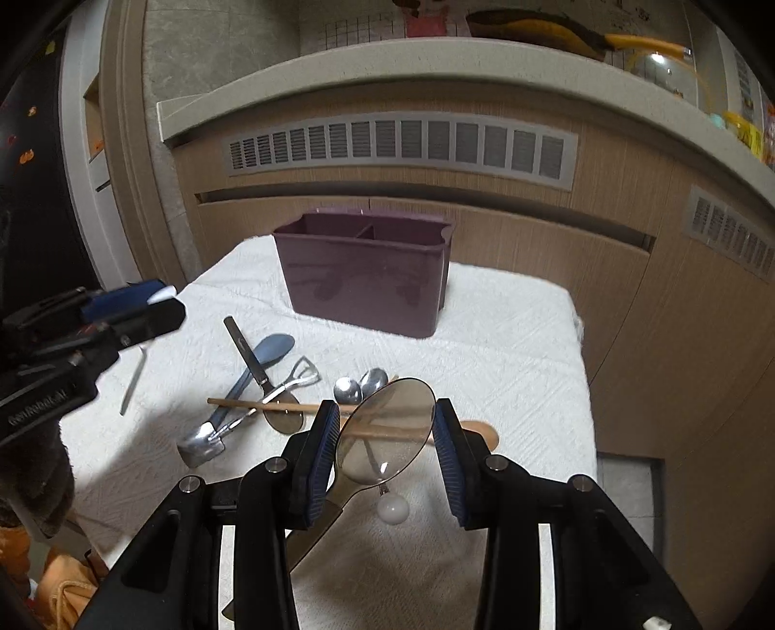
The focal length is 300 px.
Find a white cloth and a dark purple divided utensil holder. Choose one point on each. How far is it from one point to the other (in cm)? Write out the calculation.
White cloth: at (504, 353), depth ≈ 29.1 cm
Dark purple divided utensil holder: at (372, 270), depth ≈ 27.8 cm
Difference across the image ≈ 15.7 cm
Depth difference = 29.1 − 27.8 = 1.3 cm
Total distance = √(difference across the image² + depth difference²) = √(15.7² + 1.3²) = 15.8 cm
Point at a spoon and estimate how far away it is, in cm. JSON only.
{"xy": [405, 403], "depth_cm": 12.8}
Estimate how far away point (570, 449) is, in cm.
20.0
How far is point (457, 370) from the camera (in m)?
0.278
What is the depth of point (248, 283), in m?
0.417
